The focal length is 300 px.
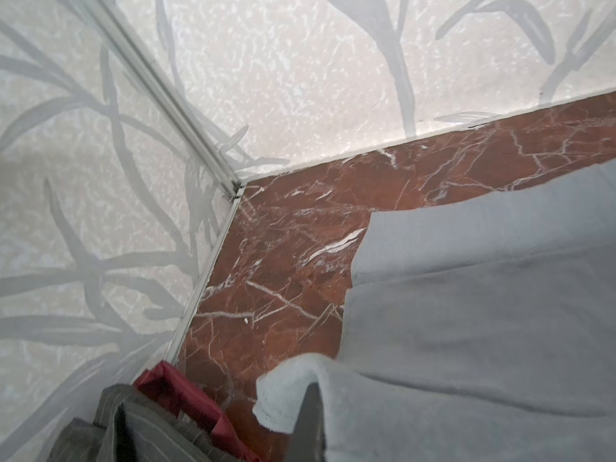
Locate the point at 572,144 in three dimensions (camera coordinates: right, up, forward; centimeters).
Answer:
(34.0, 10.4, 36.4)

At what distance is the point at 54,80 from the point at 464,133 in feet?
1.896

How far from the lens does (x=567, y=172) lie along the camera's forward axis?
344mm

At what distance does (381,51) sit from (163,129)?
0.395 m

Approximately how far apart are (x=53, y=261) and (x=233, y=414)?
28.3cm

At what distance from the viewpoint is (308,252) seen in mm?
444

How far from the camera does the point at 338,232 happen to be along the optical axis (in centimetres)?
44.3

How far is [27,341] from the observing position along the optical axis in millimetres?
363

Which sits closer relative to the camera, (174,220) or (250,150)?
(174,220)

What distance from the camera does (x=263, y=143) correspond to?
0.608 metres

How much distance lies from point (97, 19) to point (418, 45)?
1.545 feet

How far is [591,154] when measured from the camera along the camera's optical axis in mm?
344

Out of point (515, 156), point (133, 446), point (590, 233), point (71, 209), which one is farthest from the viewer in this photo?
point (71, 209)

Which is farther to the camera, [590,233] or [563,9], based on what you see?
[563,9]

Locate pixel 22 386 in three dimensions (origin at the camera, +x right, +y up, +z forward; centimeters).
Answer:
(-31.1, -16.0, 35.4)

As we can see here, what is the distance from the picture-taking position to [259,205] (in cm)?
56.6

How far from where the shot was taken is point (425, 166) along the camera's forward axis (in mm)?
450

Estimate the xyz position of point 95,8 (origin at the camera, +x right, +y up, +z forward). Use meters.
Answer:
(-0.302, 0.298, 0.455)

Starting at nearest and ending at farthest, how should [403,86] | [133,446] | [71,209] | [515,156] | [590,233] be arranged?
[590,233]
[133,446]
[515,156]
[71,209]
[403,86]

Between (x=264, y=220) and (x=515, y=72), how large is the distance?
0.446 metres

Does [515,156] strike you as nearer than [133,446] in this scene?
No

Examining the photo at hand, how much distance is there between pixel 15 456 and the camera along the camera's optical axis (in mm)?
342

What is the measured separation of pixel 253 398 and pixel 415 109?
46.6cm
